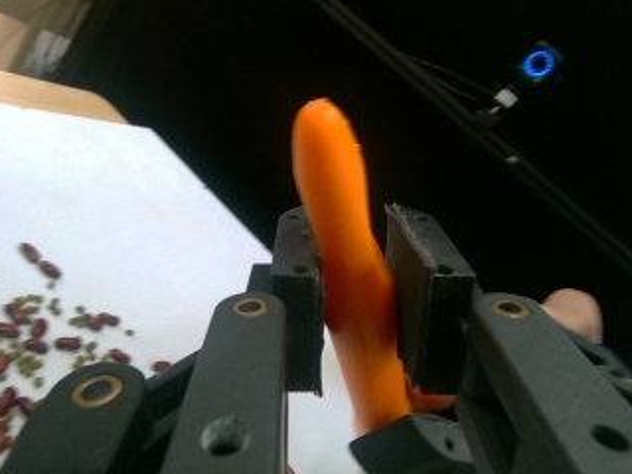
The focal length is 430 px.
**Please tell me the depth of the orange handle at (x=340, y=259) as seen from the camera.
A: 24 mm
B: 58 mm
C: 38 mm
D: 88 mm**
D

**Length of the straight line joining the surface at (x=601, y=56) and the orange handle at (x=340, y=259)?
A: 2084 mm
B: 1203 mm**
B

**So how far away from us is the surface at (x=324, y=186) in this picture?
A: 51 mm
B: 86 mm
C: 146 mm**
B

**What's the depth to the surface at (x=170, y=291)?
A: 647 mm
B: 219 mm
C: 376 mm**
C

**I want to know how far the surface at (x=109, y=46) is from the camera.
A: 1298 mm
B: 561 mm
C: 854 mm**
A

